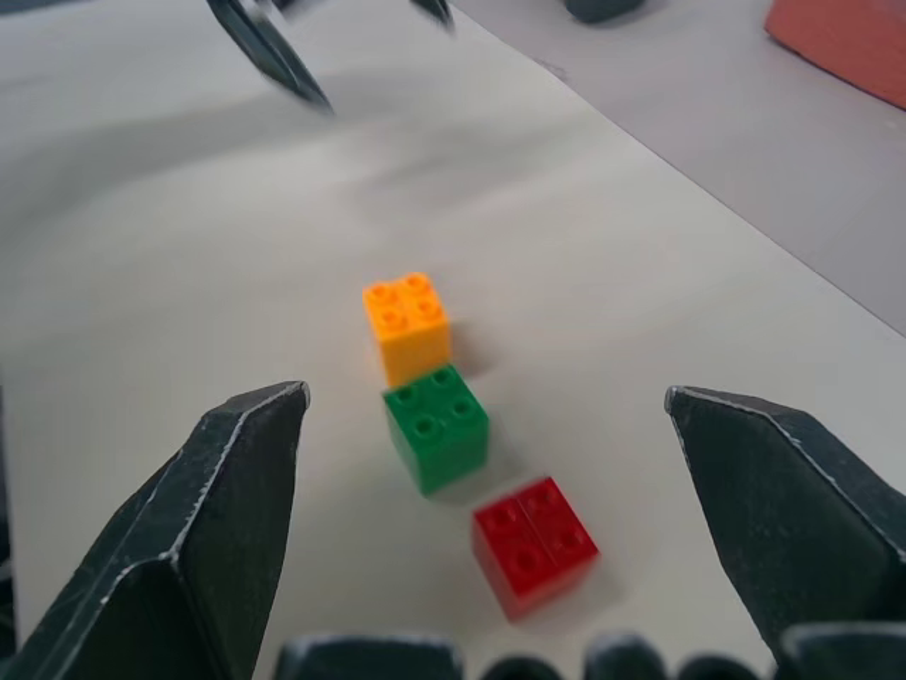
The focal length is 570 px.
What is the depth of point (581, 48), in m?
0.44
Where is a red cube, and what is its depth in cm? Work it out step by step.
Position in the image: (532, 548)
Opposite edges: (506, 498), (558, 594)
Apparent size = √((558 - 506)² + (594 - 498)²) = 109 px
Actual size ≈ 3.5 cm
Depth = focal length × actual size / apparent size = 570 × 3.5 / 109 = 18.3 cm
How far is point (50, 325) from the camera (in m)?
0.28
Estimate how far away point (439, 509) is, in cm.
21.4
